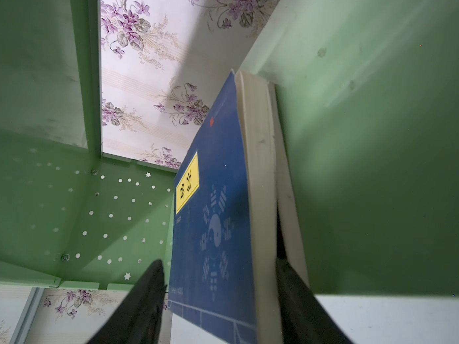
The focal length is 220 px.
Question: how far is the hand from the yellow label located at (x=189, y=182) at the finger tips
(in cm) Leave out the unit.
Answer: 11.6

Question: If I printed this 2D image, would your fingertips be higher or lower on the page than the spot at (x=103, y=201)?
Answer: lower

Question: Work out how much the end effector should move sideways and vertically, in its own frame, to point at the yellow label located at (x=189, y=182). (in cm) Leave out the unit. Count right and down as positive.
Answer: -2.5, 3.4

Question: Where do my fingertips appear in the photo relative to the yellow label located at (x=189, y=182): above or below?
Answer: below

